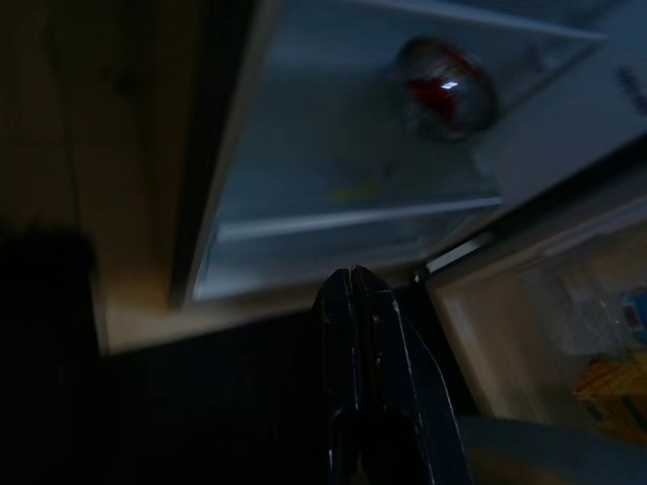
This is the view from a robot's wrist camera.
Distance of the bowl near 445,85 from the lens?
A. 22.2 inches
B. 31.7 inches
A.
Can you tell how far point 612,261 is from the camera?
A. 7.0 inches
B. 11.5 inches
C. 31.2 inches
D. 19.0 inches
D.
Which is the far one, point 191,285 or point 95,76?
A. point 95,76
B. point 191,285
A.
which of point 463,203 and point 20,47 does the camera see from farther away
A. point 20,47
B. point 463,203
A.
